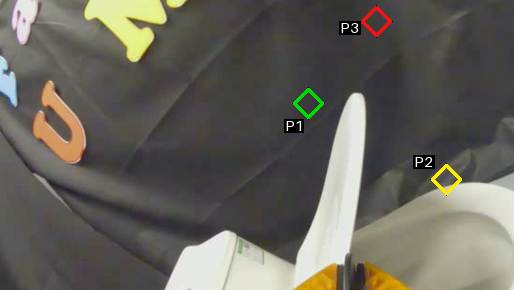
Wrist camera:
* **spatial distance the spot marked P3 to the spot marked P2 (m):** 0.734
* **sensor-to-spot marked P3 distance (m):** 0.791
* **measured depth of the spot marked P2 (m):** 0.993
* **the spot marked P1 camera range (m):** 0.962
